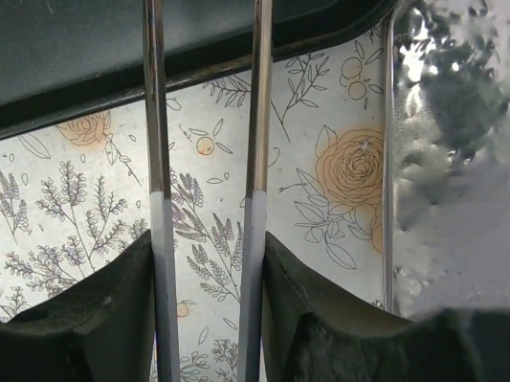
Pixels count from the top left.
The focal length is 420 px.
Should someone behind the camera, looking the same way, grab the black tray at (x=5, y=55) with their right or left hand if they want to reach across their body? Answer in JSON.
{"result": "right"}
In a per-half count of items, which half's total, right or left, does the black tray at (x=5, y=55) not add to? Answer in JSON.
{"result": "right"}
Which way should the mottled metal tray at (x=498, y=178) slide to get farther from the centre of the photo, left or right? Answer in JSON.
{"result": "right"}
